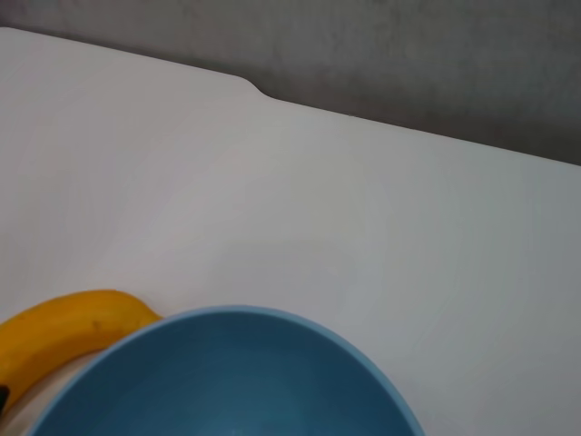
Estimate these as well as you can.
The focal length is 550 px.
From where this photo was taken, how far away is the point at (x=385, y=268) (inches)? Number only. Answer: 15.9
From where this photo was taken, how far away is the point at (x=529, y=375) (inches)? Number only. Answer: 13.1
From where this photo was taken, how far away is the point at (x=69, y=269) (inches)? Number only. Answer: 16.6
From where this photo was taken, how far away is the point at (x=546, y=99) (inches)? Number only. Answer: 19.3
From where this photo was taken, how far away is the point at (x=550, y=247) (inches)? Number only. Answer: 16.1
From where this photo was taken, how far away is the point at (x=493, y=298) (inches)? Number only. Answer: 14.8
